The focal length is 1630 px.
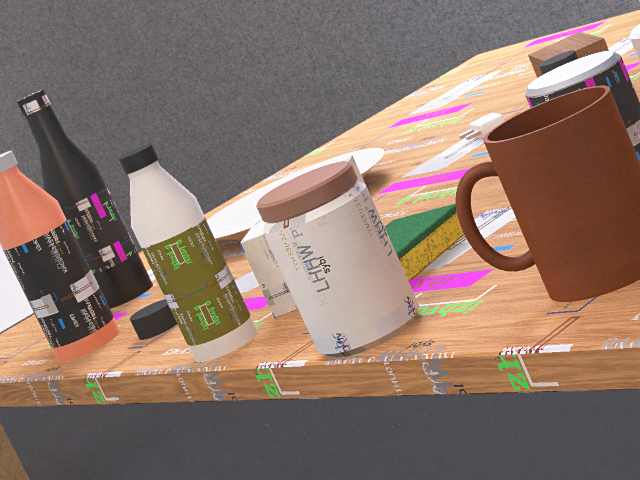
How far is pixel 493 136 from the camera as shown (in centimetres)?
106.8

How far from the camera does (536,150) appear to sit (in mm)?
1010

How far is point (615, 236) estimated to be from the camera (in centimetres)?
101.9

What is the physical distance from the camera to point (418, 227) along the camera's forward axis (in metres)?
1.31

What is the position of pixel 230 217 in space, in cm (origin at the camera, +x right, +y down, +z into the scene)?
(-9.9, -2.5, 179.7)

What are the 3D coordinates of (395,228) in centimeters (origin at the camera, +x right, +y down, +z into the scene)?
(6.2, -0.9, 133.9)

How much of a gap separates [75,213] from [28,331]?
0.17m

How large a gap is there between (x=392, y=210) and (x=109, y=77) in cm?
405.4

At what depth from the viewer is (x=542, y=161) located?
3.318 ft

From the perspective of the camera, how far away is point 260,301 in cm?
141.9

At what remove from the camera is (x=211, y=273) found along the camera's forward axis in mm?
1287

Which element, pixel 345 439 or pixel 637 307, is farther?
pixel 345 439

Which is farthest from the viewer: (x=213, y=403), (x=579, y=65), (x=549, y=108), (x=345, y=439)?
(x=213, y=403)

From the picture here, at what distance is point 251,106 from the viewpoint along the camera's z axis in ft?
16.62

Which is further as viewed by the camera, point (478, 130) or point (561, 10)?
point (561, 10)

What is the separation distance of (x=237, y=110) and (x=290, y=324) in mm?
3857

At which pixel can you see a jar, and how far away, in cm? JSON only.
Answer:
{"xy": [337, 260], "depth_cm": 111.7}

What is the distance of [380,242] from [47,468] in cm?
302.1

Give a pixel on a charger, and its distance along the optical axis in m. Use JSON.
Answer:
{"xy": [482, 126], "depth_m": 1.672}
